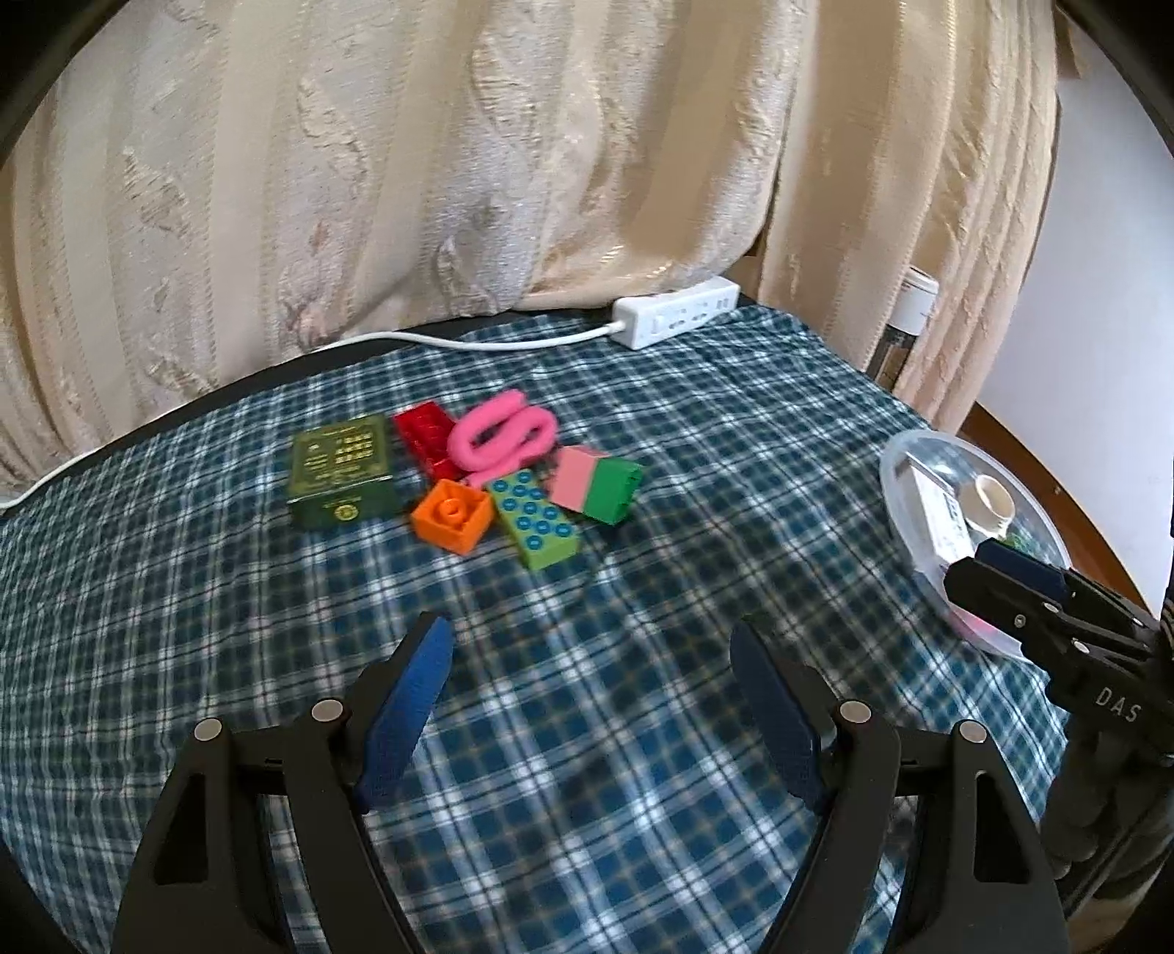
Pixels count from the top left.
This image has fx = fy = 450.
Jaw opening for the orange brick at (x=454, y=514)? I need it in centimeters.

around 3.9 centimeters

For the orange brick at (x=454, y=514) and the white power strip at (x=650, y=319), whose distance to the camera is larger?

the white power strip

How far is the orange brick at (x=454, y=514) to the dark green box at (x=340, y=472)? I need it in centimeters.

around 7.6 centimeters

